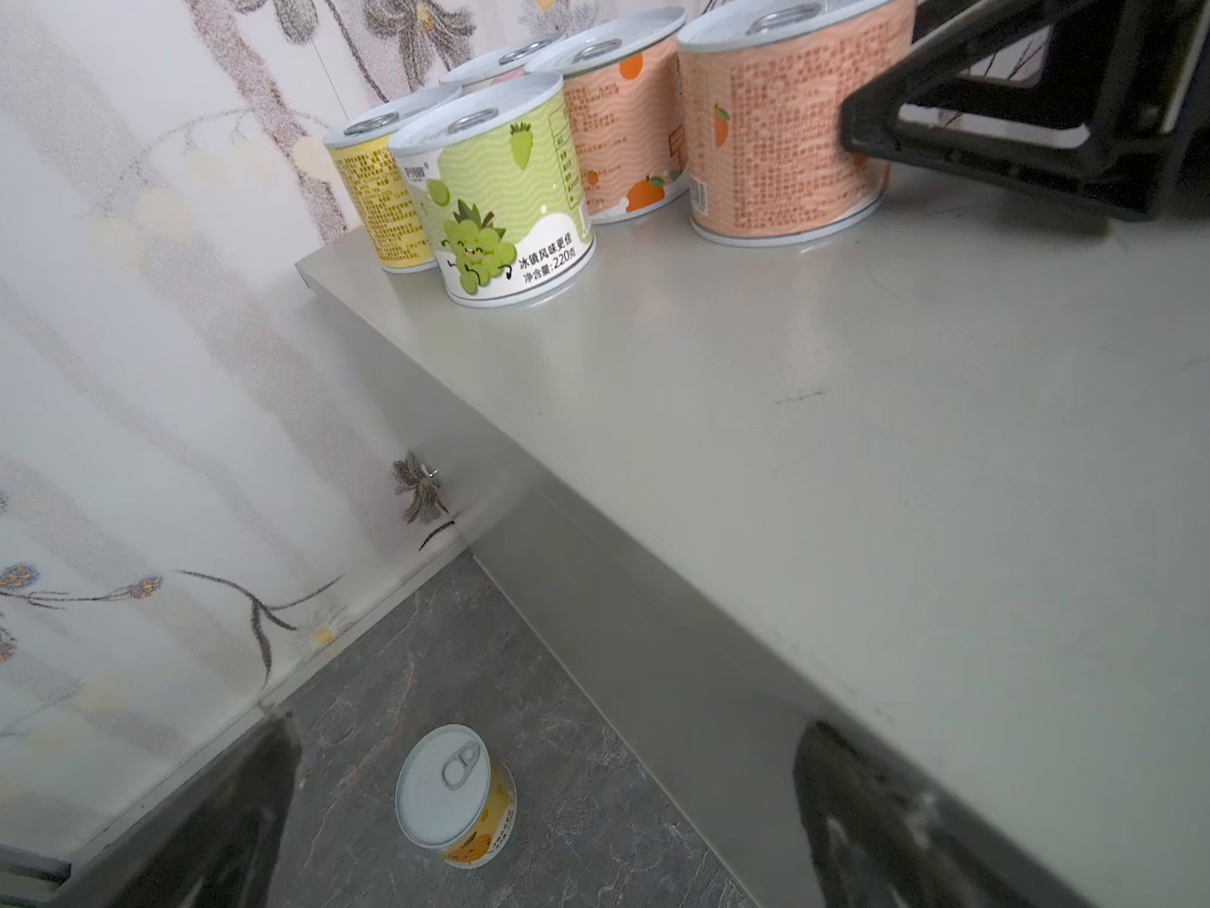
1. Looking at the can at x=454, y=786, how wide is it?
A) 93 millimeters B) 171 millimeters C) 314 millimeters
A
2. How far does the camera sit from the can at x=454, y=786?
A) 370 millimeters B) 228 millimeters
A
